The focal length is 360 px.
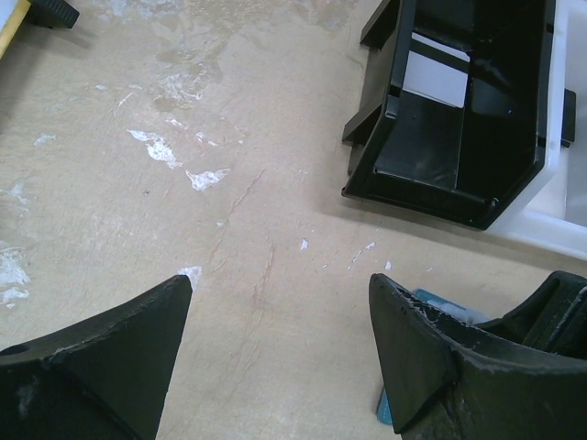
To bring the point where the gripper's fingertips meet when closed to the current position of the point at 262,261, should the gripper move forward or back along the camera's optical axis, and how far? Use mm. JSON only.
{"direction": "forward", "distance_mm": 113}

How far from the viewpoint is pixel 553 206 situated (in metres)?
0.331

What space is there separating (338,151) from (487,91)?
13.8cm

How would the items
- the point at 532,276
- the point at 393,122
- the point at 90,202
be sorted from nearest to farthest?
the point at 393,122, the point at 90,202, the point at 532,276

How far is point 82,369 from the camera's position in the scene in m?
0.071

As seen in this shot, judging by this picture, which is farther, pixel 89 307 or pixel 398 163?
pixel 398 163

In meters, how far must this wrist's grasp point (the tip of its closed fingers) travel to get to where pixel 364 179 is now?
0.121

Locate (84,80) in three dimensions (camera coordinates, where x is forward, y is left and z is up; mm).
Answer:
(247, 149, 100)

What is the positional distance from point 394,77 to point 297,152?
9.2 centimetres

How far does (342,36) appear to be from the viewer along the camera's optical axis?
0.991ft

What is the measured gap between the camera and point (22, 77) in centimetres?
23.7

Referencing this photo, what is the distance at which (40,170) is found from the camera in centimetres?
23.3

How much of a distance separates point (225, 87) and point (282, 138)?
5.8 centimetres

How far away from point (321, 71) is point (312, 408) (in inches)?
10.32

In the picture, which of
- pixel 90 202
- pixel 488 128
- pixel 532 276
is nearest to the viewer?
pixel 90 202

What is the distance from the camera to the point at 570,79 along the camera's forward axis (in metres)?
0.338

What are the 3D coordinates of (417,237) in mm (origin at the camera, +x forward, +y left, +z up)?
(295, -99, -12)

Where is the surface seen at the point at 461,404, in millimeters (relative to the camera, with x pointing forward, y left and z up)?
(68, -32, -35)

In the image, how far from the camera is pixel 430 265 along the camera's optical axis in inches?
11.60

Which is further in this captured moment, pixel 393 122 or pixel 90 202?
pixel 90 202

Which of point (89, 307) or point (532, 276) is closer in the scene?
point (89, 307)

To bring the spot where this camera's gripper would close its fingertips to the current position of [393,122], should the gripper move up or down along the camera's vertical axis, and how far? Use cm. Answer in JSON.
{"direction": "up", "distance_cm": 8.6}

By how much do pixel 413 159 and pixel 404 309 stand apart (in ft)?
0.732

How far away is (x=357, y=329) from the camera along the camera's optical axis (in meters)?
0.272

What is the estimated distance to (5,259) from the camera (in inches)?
8.74

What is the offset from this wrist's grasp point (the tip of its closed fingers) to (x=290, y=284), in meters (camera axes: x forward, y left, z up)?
(0.116, -0.002, -0.021)

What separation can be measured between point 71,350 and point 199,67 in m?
0.245
